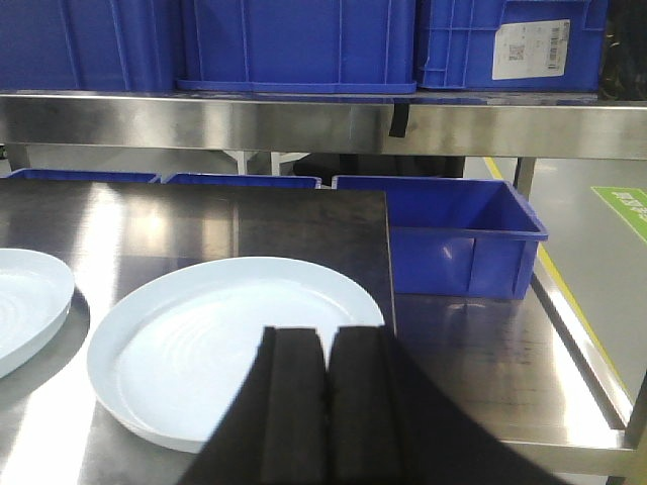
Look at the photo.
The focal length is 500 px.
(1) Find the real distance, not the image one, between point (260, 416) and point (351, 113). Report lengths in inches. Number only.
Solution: 19.4
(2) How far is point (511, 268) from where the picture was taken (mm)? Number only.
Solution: 1093
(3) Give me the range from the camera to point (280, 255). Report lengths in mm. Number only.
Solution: 428
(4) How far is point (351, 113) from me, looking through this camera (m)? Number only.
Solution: 0.550
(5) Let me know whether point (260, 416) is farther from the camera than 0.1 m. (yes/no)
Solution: No
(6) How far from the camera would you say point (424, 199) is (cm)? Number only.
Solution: 129.3
